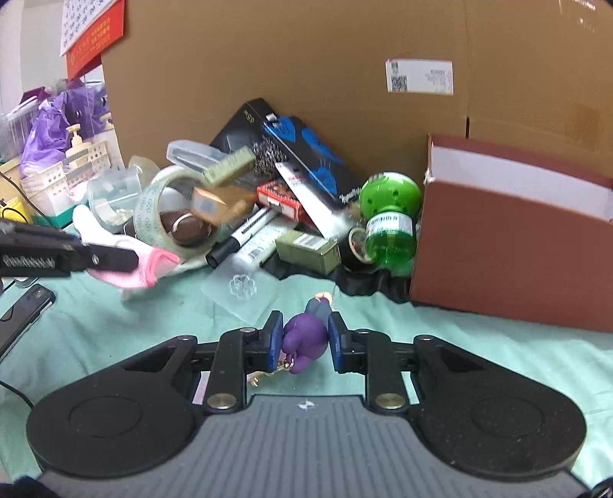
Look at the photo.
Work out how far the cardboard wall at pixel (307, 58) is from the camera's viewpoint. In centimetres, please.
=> 30.3 centimetres
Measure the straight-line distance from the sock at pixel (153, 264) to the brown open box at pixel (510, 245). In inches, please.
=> 10.2 inches
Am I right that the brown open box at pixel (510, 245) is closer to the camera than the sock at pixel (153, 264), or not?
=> yes
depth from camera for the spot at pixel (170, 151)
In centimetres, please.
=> 35.0 centimetres
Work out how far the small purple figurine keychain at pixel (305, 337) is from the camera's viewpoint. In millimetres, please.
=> 125 millimetres
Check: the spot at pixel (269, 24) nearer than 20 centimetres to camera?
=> no
